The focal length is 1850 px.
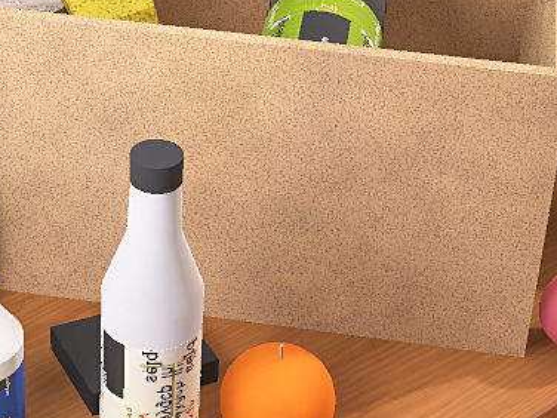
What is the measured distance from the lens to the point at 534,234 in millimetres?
1208

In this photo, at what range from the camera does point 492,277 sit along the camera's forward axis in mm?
1232

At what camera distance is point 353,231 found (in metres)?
1.225

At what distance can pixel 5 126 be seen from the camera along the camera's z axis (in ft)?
3.973

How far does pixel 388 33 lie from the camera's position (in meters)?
1.581

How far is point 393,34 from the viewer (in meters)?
1.581

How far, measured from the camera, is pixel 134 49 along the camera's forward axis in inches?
45.90

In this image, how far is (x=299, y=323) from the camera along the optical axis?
127.3cm
